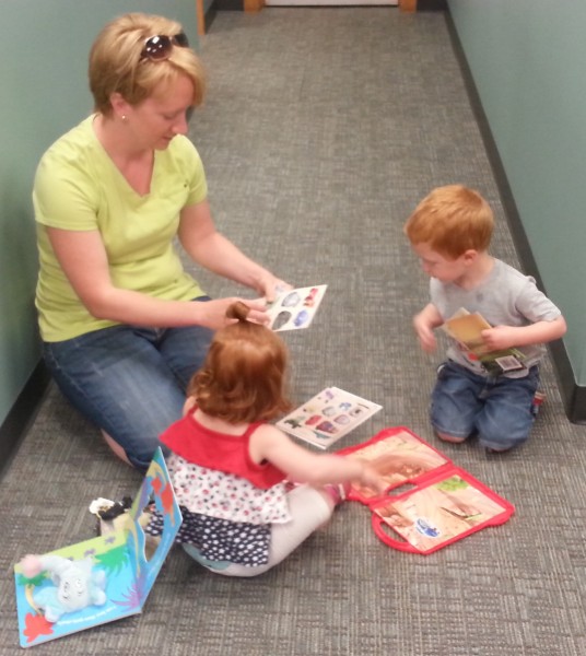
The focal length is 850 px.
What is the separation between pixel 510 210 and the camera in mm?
3012

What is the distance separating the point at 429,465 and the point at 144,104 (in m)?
1.01

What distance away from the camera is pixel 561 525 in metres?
1.81

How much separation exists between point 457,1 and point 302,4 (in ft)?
3.87

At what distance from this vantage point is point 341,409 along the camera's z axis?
2.13 metres

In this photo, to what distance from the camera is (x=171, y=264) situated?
2.07 meters

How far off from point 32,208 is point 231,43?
2998mm

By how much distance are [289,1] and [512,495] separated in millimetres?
4422

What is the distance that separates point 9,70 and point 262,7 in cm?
379

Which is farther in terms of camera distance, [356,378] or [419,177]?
[419,177]

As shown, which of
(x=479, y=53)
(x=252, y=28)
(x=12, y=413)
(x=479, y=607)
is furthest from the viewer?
(x=252, y=28)

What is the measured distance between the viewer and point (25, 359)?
2135 mm

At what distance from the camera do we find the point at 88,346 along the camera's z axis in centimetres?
197

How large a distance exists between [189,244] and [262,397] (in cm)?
76

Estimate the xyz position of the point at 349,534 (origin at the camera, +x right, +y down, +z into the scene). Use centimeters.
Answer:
(12, 44, 180)

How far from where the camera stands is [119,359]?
1.95m

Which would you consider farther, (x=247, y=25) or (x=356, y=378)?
(x=247, y=25)

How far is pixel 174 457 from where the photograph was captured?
1.68m

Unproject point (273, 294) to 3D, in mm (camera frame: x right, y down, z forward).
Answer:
(-45, -79, 2004)

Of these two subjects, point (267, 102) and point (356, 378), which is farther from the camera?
point (267, 102)

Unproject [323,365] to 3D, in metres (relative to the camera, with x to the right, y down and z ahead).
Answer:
(0.08, 0.10, 2.32)

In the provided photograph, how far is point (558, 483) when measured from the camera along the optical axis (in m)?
1.92

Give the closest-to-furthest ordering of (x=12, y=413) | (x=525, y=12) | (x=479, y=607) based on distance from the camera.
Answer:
(x=479, y=607), (x=12, y=413), (x=525, y=12)
